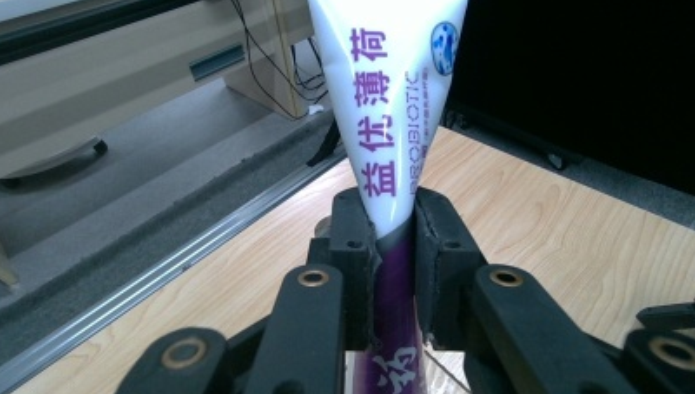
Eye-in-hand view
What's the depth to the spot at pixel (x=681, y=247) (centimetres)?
38.3 cm.
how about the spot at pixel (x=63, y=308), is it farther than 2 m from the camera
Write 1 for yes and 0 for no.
0
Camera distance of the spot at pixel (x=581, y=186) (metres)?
0.455 m.
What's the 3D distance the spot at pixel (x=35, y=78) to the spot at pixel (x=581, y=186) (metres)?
1.297 m.
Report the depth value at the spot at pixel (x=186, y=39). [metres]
1.254 m.
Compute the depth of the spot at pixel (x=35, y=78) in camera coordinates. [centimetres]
101.7 cm.
